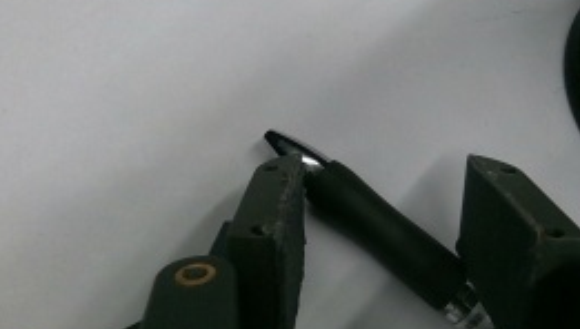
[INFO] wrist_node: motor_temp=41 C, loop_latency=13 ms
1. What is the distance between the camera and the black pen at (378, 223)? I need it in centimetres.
10.3 centimeters
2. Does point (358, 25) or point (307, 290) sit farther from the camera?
point (358, 25)
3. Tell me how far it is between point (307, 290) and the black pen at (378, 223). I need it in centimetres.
2.2 centimeters
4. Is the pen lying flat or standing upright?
It is lying flat on the white surface.
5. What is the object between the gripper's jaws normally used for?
Writing.
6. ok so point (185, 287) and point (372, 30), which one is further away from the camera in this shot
point (372, 30)
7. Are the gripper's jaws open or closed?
The gripper's jaws are open.
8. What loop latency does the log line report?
13 ms
